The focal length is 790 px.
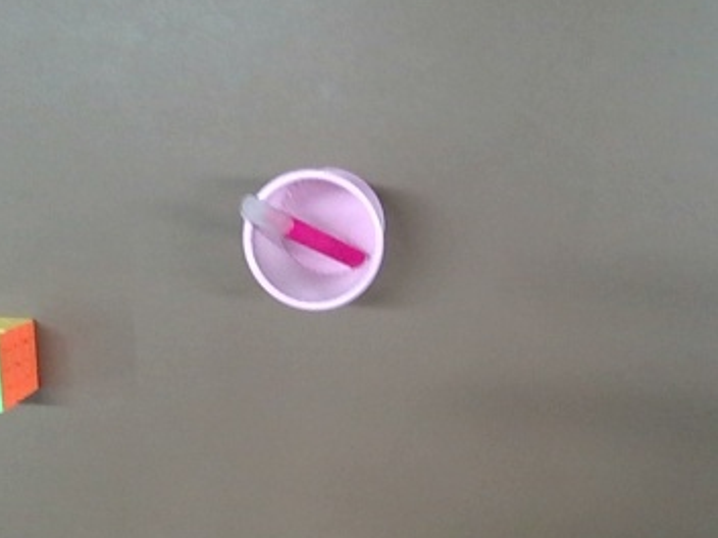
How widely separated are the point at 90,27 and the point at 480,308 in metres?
0.354

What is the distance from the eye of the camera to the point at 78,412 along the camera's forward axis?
25.69 inches

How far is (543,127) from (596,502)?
11.92 inches

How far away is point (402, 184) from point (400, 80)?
0.074 meters

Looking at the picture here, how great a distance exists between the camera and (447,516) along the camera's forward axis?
0.639m

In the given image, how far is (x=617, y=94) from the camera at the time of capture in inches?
22.57

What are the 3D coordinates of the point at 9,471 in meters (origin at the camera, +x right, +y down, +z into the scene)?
(-0.297, 0.173, 0.667)

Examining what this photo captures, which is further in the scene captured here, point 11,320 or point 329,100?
point 11,320

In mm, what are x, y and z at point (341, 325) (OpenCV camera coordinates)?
(-13, 45, 620)

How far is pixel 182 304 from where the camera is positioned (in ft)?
2.063

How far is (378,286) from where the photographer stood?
2.009 ft

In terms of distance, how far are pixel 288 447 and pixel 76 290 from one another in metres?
0.210

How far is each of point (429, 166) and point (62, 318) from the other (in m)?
0.315

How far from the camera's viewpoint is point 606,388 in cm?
61.0

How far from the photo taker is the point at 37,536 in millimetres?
676

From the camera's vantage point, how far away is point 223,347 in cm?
63.2

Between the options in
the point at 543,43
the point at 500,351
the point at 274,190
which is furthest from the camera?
the point at 500,351

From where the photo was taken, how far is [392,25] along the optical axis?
0.580 metres

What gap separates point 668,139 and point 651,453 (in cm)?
24.5

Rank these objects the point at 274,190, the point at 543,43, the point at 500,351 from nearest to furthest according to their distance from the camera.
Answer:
the point at 274,190, the point at 543,43, the point at 500,351

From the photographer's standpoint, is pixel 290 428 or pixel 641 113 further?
pixel 290 428

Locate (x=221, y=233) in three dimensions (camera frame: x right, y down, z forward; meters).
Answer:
(-0.105, -0.026, 0.616)

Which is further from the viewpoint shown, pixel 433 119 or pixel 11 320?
pixel 11 320
